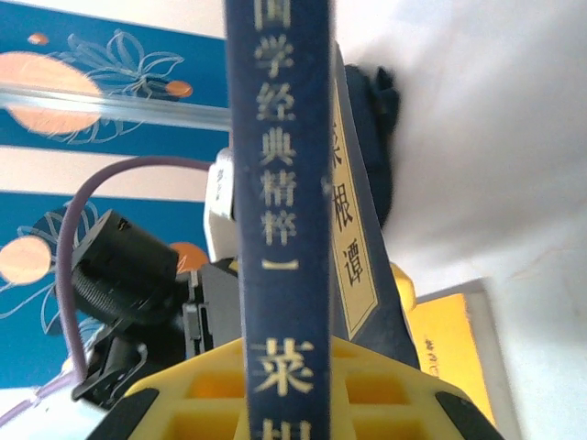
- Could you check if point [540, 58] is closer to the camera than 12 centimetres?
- No.
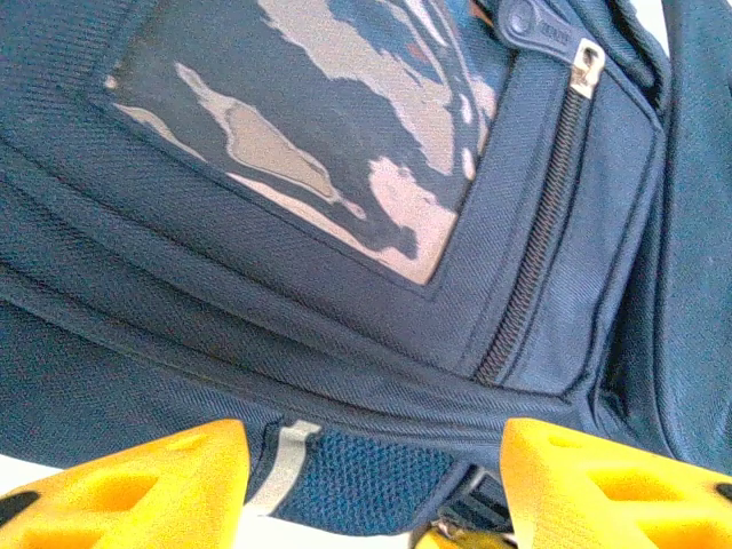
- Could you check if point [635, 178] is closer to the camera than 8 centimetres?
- No.
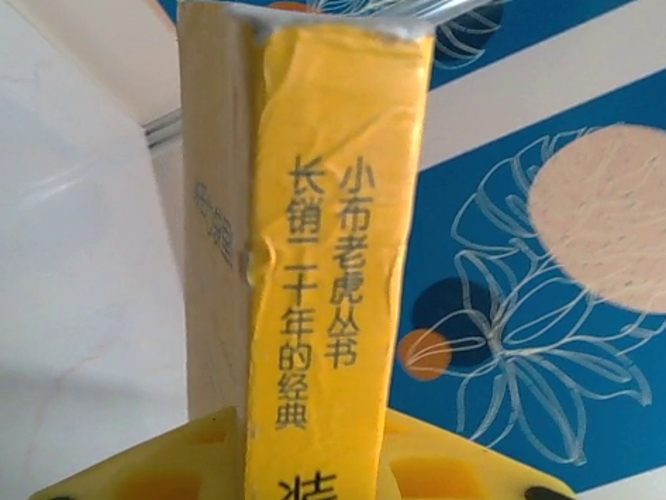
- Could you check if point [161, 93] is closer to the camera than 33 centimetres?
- No.
